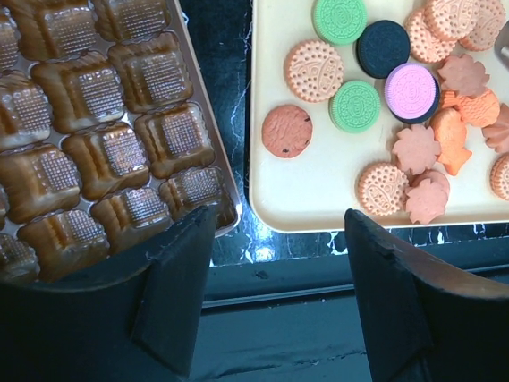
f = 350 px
Question: Horizontally in the frame, is the hand to the right or left of the brown moulded insert at (80, 87)?
Answer: right

Question: With the yellow tray at (301, 194) as the goal, is the required motion of the brown moulded tray at (108, 130) to the left or to the right in the image?
Answer: right

Question: which way does the brown moulded insert at (80, 87) move in the image to get to the yellow tray at (301, 194), up or down?
Answer: down

